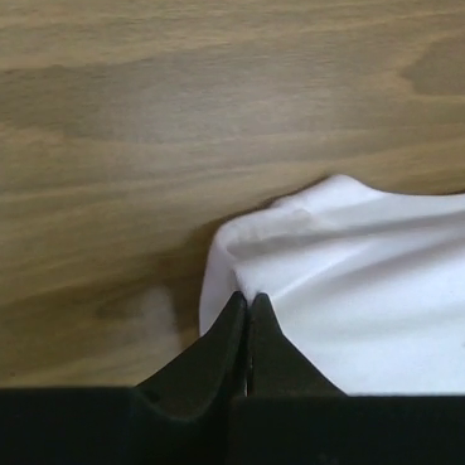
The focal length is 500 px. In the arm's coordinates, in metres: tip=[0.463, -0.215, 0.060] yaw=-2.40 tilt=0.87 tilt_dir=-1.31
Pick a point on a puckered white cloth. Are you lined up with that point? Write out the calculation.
Puckered white cloth: at (456, 286)
Where the gripper would land if it went straight down: (214, 286)
Error right in the image ≈ 0.101 m
Error up in the image ≈ -0.008 m
Image right, in the arm's axes = (cos(yaw), sin(yaw)) = (cos(-2.40), sin(-2.40)) = (-0.737, -0.675)
Image up, in the arm's axes = (-sin(yaw), cos(yaw)) = (0.675, -0.737)
Move = error right × image right + error up × image up = 0.101 × (-0.737, -0.675) + (-0.008) × (0.675, -0.737) = (-0.080, -0.062) m
Goal = tip + move = (0.463, -0.215) + (-0.080, -0.062) = (0.383, -0.277) m
Distance to move = √((-0.080)² + (-0.062)²) = 0.101 m
Lined up (within 0.02 m)? 0.101 ≥ 0.02, so no
